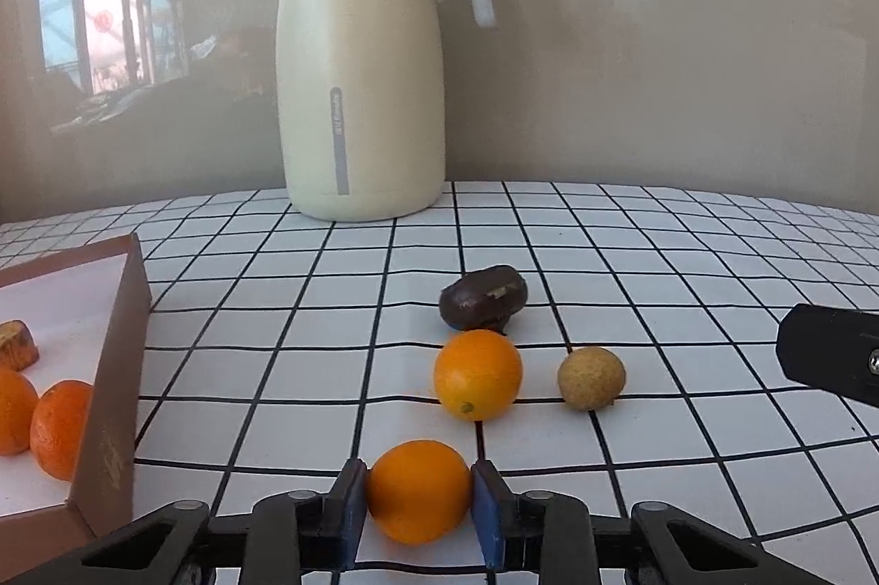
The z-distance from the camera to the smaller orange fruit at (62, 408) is 155 millimetres.
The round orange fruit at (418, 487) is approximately 29 millimetres in width.
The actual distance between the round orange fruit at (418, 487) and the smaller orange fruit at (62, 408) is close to 131 millimetres.
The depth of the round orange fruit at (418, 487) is 131 millimetres.
